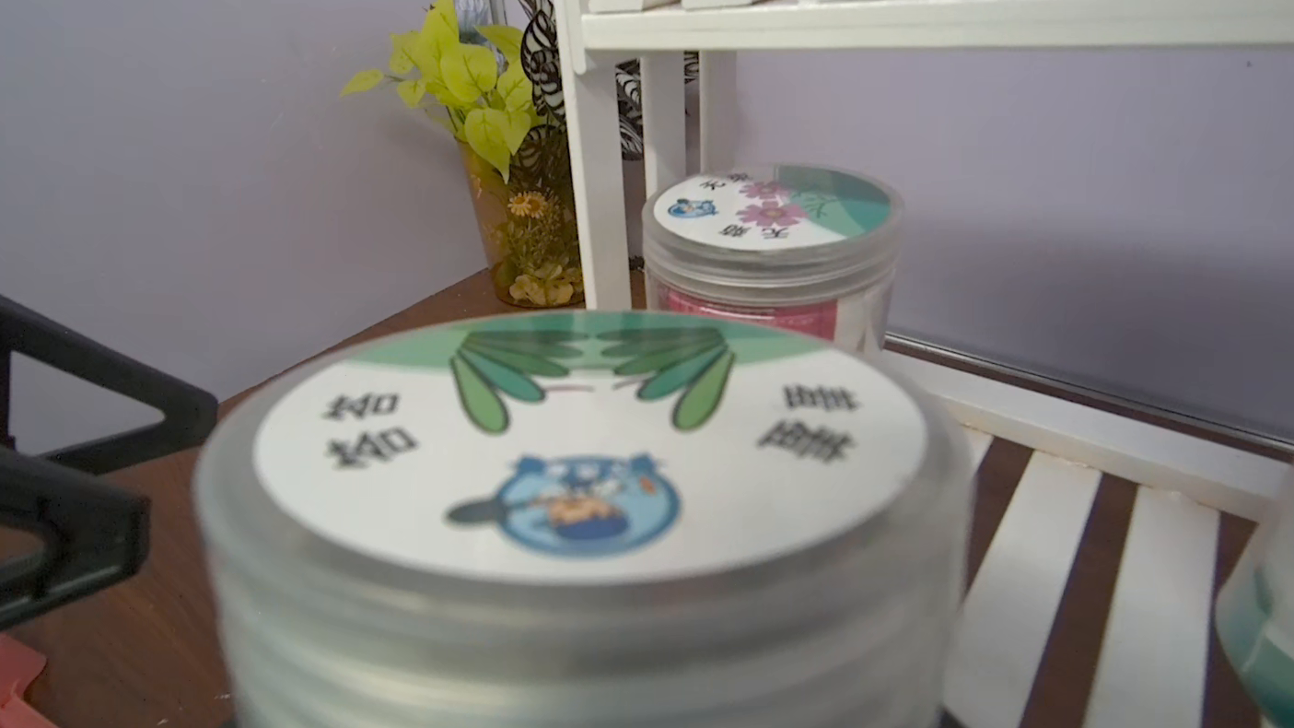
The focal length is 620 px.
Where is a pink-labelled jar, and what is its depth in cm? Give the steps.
Position in the image: (772, 246)
Edges: (644, 217), (893, 271)
Apparent size = √((893 - 644)² + (271 - 217)²) = 255 px
True size ≈ 8.1 cm
Depth = focal length · true size / apparent size = 620 · 8.1 / 255 = 19.7 cm
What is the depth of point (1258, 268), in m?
0.393
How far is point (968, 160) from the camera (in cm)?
48.5
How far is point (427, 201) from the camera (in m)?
0.729
